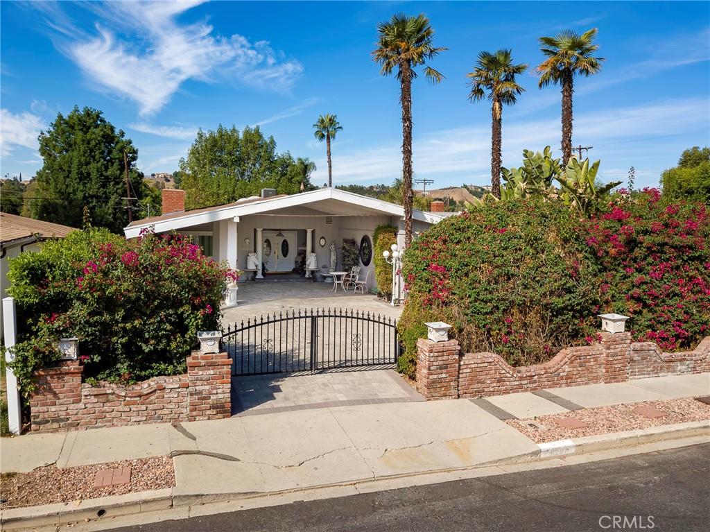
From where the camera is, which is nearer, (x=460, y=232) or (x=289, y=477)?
(x=289, y=477)

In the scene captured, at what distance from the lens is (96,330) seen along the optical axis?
22.0ft

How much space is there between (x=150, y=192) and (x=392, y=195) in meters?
23.1

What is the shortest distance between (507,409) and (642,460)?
6.14 feet

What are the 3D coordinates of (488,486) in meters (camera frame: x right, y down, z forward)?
(1.45, 2.39, 5.58)

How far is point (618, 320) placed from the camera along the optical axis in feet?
29.5

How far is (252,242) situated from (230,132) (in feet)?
90.5

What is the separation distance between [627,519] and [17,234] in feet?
50.8

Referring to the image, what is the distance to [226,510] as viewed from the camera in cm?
500

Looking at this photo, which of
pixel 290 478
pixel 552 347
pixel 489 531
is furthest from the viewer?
pixel 552 347

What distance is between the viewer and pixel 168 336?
23.6 ft

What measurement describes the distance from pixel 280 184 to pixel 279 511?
43.0 meters

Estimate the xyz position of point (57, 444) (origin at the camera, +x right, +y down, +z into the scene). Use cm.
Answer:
(-351, 211, 609)

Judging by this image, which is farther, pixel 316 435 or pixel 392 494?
pixel 316 435

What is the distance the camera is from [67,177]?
1451 inches

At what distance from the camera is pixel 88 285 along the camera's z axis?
6.61m

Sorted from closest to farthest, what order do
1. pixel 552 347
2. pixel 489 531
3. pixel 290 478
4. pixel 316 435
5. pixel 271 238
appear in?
1. pixel 489 531
2. pixel 290 478
3. pixel 316 435
4. pixel 552 347
5. pixel 271 238

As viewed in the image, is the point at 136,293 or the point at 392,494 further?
the point at 136,293

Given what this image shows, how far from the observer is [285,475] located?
5605 mm

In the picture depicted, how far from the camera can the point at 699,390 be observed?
28.7ft

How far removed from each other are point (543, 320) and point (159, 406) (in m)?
6.35

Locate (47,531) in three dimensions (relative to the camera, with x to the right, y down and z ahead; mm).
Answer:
(-2759, 2383, 4617)

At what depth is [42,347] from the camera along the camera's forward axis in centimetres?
625
